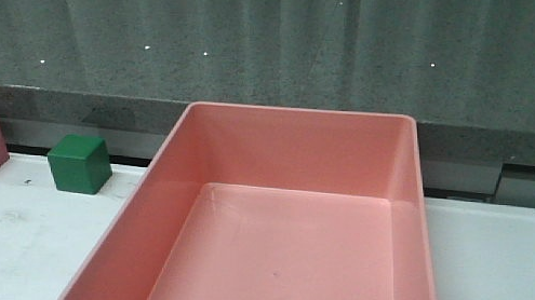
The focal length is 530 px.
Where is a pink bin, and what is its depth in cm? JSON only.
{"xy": [264, 206], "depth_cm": 58.6}
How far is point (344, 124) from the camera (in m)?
0.553
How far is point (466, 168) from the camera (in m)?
0.591
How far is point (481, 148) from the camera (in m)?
0.557
